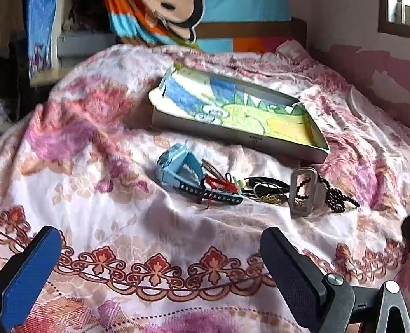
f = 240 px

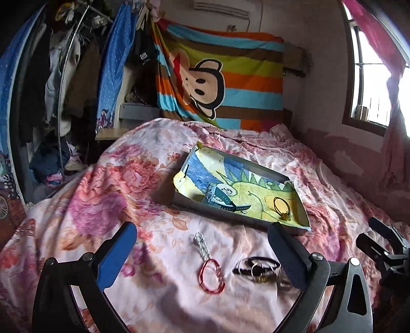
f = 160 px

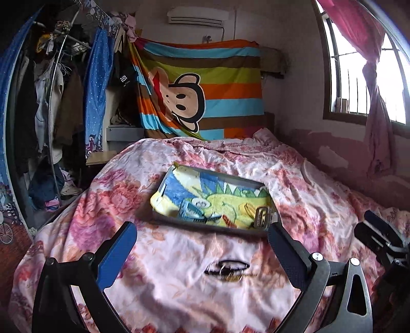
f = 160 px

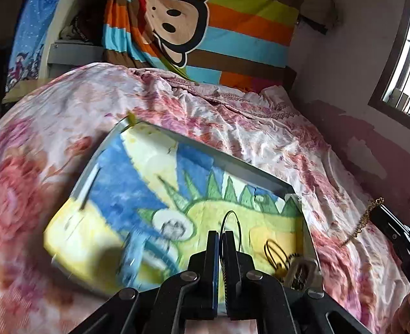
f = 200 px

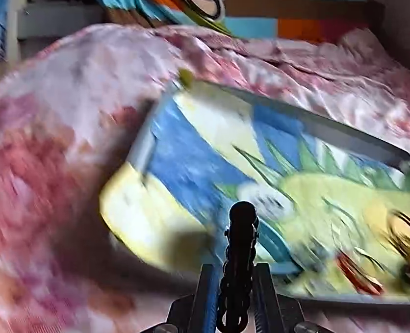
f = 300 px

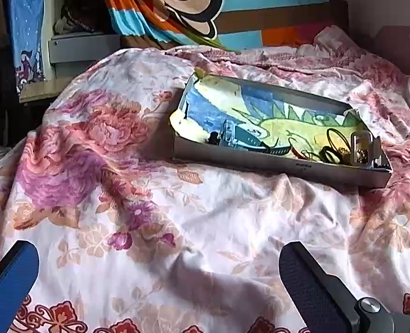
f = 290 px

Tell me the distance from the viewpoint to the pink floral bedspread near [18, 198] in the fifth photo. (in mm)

238 millimetres

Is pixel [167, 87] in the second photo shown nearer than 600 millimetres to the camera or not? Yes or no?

no

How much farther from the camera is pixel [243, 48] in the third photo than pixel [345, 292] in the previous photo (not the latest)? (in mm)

1228 millimetres

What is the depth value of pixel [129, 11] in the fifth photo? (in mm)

1039 millimetres

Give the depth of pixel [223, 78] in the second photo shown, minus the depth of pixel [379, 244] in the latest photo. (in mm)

1163 millimetres

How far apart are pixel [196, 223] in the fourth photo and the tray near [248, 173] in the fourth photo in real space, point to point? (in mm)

162 millimetres

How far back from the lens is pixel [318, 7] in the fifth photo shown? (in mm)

1410 millimetres

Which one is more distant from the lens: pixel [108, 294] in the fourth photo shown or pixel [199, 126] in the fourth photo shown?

pixel [199, 126] in the fourth photo shown

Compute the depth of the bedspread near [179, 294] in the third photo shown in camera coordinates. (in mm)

211 millimetres

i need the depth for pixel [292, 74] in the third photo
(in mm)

1429 millimetres

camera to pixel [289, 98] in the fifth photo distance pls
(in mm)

645 millimetres

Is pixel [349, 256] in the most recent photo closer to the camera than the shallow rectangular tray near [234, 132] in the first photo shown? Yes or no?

yes

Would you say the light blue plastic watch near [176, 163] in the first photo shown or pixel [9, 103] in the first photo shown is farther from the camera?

pixel [9, 103] in the first photo shown

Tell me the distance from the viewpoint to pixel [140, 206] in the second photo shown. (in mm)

303 millimetres

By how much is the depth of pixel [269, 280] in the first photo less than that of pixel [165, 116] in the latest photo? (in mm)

331 millimetres

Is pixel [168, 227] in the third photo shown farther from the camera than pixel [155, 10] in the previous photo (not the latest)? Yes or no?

no

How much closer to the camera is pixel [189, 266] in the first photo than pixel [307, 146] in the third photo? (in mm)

1131 millimetres

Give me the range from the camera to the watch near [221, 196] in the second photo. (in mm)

358 millimetres

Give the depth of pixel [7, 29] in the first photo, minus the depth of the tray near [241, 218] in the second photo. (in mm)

300 millimetres

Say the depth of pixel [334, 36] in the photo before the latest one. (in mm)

1433 millimetres

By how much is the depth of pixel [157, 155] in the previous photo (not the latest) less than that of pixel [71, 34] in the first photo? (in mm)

890 millimetres

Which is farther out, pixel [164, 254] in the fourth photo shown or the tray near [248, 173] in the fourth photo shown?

the tray near [248, 173] in the fourth photo shown

